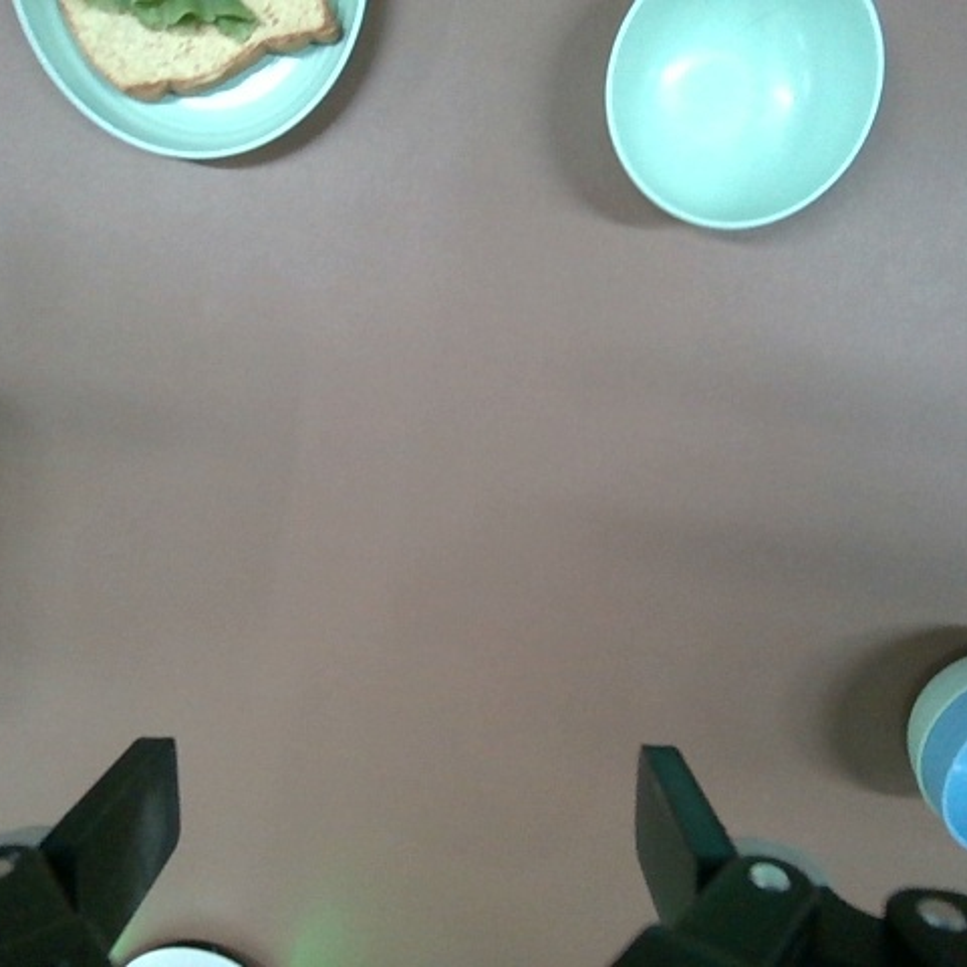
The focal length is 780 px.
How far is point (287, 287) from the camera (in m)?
0.483
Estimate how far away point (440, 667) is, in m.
0.553
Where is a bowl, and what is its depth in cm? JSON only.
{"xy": [740, 101], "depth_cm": 42.6}
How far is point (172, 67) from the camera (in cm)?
42.9
